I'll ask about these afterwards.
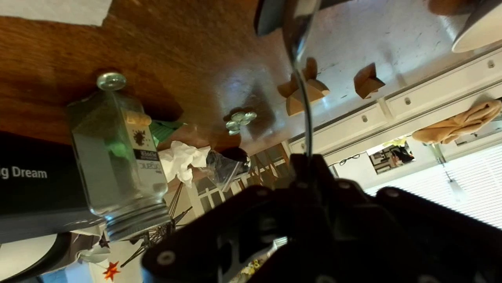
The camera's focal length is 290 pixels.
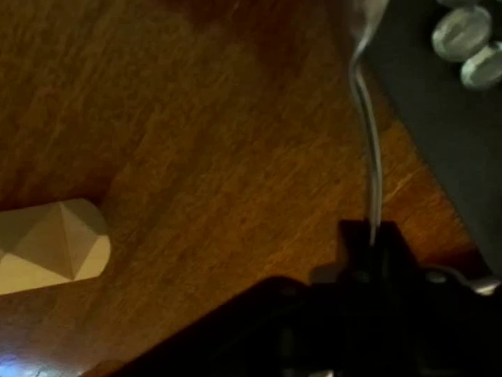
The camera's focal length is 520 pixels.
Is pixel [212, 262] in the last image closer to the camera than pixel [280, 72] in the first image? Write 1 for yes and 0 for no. 1
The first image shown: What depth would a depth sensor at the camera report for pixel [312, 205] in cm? 10.5
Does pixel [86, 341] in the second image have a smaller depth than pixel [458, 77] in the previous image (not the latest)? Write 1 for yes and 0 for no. 1
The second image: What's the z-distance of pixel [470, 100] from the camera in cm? 20.2
